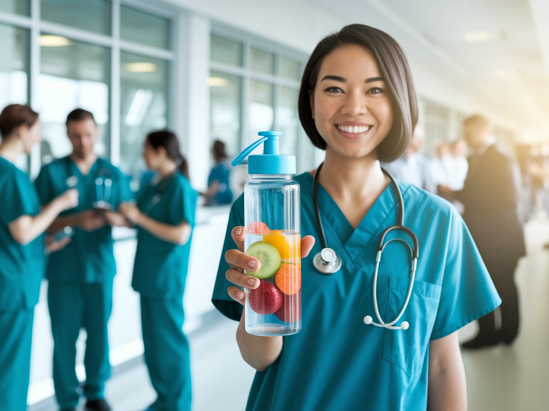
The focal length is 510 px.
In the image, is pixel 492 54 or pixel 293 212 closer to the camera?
pixel 293 212

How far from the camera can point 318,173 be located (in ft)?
3.34

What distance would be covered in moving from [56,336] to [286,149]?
446cm

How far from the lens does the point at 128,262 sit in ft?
10.9

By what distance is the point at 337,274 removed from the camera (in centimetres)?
90

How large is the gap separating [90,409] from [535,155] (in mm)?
12205

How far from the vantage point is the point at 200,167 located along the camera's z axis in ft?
15.0

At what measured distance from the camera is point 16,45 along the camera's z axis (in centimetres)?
315

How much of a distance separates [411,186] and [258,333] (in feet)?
1.44

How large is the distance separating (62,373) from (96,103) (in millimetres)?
2058

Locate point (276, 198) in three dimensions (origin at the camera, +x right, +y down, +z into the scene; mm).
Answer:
(3, -12, 836)

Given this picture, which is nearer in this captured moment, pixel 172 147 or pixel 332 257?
pixel 332 257

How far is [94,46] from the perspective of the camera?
12.2 ft

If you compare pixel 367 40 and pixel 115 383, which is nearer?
pixel 367 40

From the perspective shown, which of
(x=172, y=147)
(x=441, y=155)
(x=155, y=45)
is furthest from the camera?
(x=441, y=155)

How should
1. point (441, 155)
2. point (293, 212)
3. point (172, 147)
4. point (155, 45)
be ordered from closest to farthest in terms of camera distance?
point (293, 212) → point (172, 147) → point (155, 45) → point (441, 155)

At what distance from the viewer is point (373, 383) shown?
0.87 m

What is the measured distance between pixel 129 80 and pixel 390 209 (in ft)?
11.7

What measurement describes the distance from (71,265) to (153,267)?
426 millimetres

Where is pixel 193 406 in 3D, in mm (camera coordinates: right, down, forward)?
(-432, 1071, 2694)

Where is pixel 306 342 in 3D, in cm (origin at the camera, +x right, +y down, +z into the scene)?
(6, 24, 89)

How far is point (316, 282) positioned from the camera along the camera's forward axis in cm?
88

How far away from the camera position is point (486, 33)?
7439 mm
